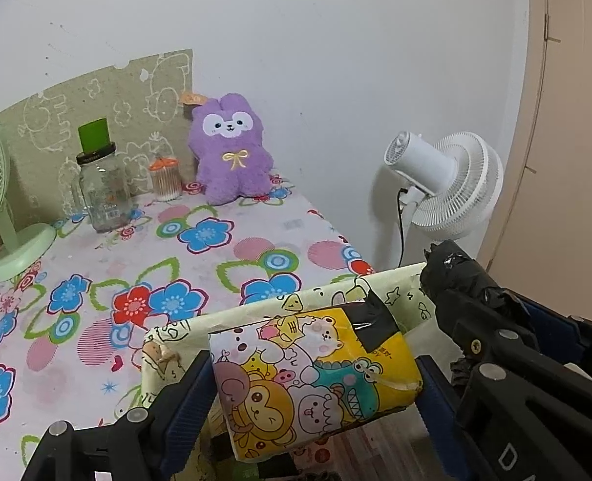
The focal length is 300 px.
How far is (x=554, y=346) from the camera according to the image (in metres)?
0.084

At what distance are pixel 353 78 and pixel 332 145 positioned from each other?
0.572 feet

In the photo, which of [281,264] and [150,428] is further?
[281,264]

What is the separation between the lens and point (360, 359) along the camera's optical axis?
10.0 centimetres

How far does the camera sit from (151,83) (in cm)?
48.0

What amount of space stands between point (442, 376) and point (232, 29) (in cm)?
63.9

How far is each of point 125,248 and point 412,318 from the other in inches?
15.82

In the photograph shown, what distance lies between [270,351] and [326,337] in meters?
0.022

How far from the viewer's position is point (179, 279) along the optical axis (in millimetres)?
343

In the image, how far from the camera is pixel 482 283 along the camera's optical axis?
11.0 centimetres

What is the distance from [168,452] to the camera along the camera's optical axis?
2.30 inches

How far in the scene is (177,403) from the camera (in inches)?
2.90

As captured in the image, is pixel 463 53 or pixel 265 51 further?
pixel 463 53

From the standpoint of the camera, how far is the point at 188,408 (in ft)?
0.249

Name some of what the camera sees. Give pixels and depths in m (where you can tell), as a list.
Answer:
- cartoon-printed tissue pack (314,379): 0.095 m
- floral tabletop (114,277): 0.349 m
- pale yellow fabric storage box (261,313)

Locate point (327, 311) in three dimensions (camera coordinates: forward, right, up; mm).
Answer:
(118, 13, -29)

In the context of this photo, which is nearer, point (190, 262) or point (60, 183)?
point (190, 262)

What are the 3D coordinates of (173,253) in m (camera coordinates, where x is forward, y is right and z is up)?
(0.387, -0.168, -0.015)
